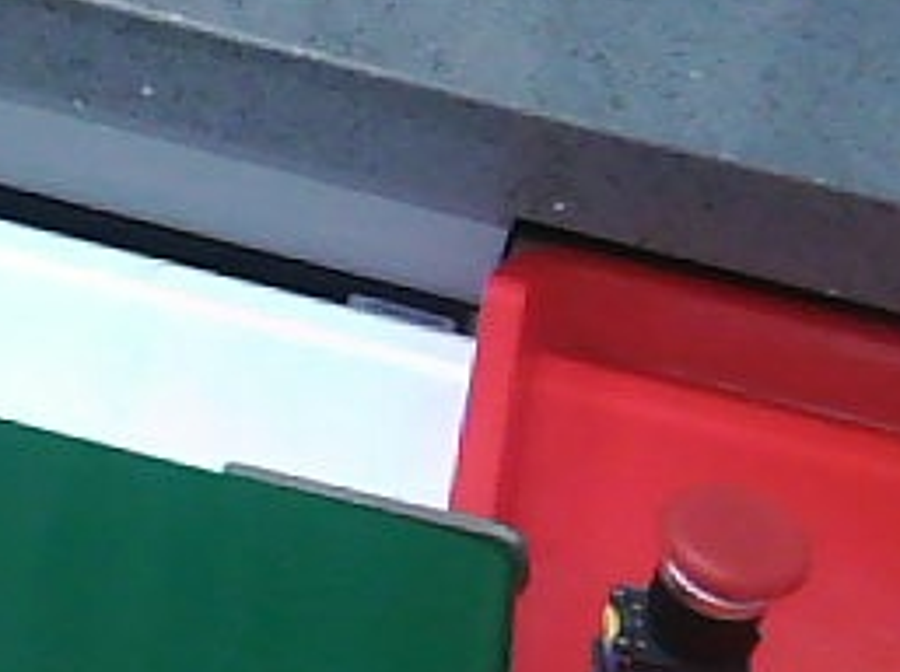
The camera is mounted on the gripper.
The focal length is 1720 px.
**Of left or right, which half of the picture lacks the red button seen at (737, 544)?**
left

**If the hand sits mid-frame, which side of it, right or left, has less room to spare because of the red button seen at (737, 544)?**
right

